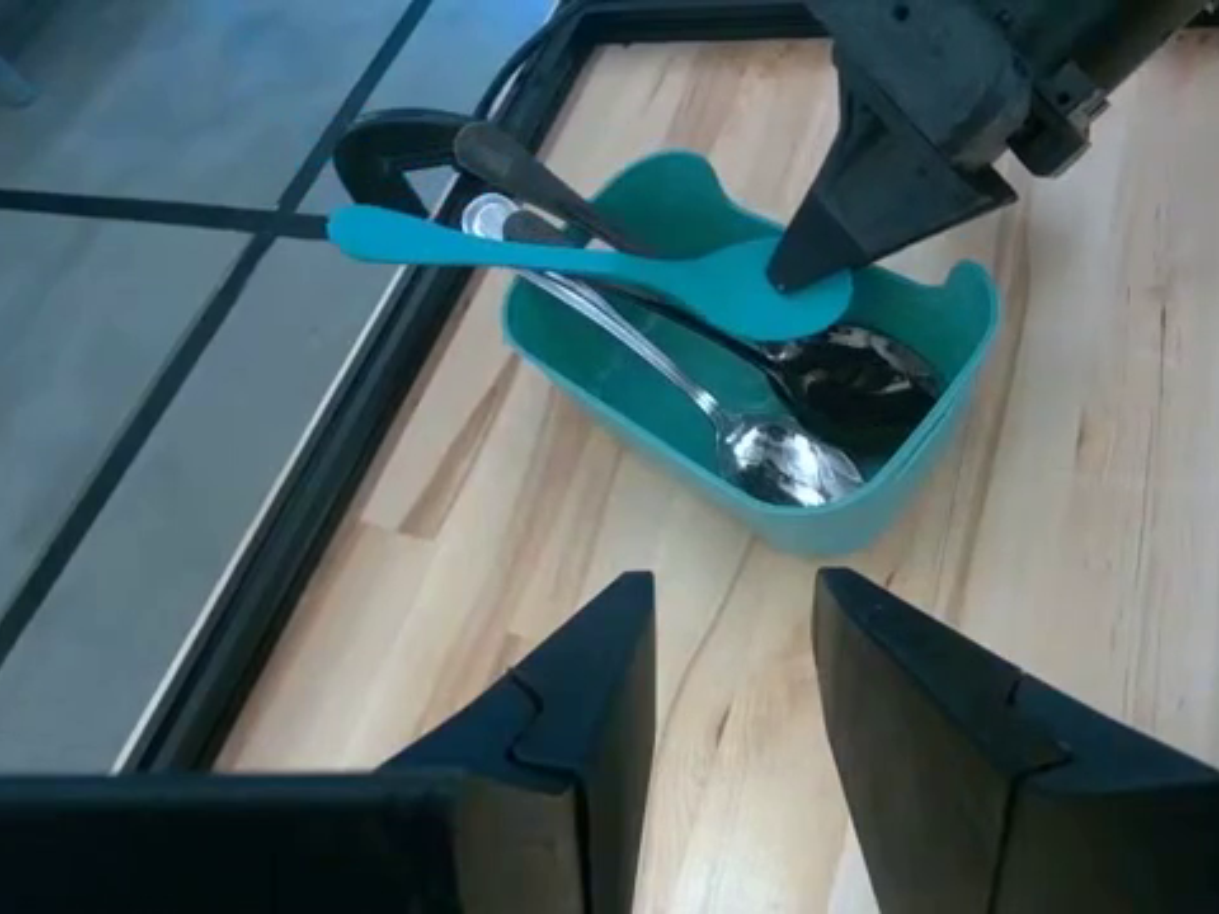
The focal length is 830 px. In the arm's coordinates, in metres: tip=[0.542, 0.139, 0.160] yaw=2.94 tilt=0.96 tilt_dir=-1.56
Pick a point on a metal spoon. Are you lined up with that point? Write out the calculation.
Metal spoon: at (788, 465)
Where the gripper would land if lowered straight down: (872, 822)
Offset right in the picture ≈ -0.010 m
Offset up in the picture ≈ 0.104 m
Picture right, in the arm's axes = (cos(yaw), sin(yaw)) = (cos(2.94), sin(2.94)) = (-0.980, 0.200)
Picture up, in the arm's axes = (-sin(yaw), cos(yaw)) = (-0.200, -0.980)
Move = offset right · picture right + offset up · picture up = -0.010 · (-0.980, 0.200) + 0.104 · (-0.200, -0.980) = (-0.011, -0.104) m
Goal = tip + move = (0.542, 0.139) + (-0.011, -0.104) = (0.531, 0.035) m
Length of the move = √((-0.011)² + (-0.104)²) = 0.105 m
Lined up (within 0.02 m)? 0.105 ≥ 0.02, so no
